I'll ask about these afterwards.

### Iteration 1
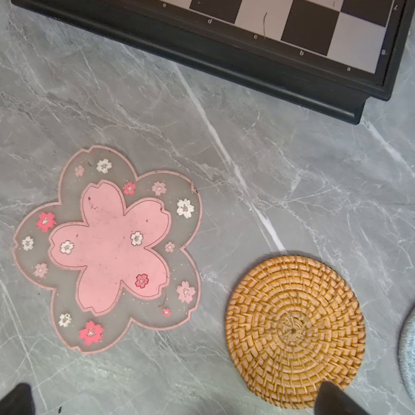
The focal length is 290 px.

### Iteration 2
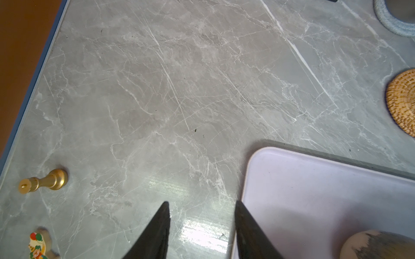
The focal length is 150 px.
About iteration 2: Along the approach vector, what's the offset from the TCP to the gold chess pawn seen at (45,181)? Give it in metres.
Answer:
Measured along the approach axis, the fingertips are short of the gold chess pawn seen at (45,181) by 0.088 meters.
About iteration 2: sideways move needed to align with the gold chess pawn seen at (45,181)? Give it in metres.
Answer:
The TCP must translate sideways to align with the gold chess pawn seen at (45,181), by 0.222 meters to the left.
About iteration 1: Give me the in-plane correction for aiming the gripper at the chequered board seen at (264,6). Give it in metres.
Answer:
Getting the TCP in line with the chequered board seen at (264,6) takes 0.065 meters to the right and 0.132 meters up.
